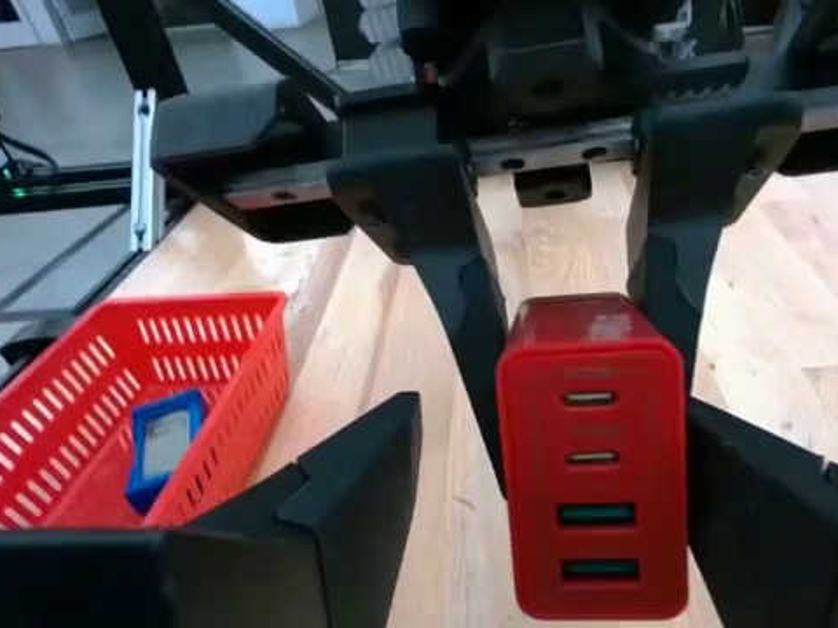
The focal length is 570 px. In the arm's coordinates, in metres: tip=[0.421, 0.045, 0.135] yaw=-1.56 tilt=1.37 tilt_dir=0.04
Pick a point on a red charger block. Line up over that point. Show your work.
Red charger block: at (594, 457)
Where the gripper would land: (537, 413)
Gap right in the picture: about 0.007 m
Gap up in the picture: about -0.021 m
Picture right, in the arm's axes = (cos(yaw), sin(yaw)) = (cos(-1.56), sin(-1.56)) = (0.011, -1.000)
Picture up, in the arm's axes = (-sin(yaw), cos(yaw)) = (1.000, 0.011)
Move = gap right * picture right + gap up * picture up = 0.007 * (0.011, -1.000) + (-0.021) * (1.000, 0.011) = (-0.021, -0.007) m
New position = tip + move = (0.421, 0.045) + (-0.021, -0.007) = (0.400, 0.038) m
Distance to move = sqrt((-0.021)^2 + (-0.007)^2) = 0.022 m
Lined up to begin with (within 0.02 m)? 0.022 >= 0.02, so no
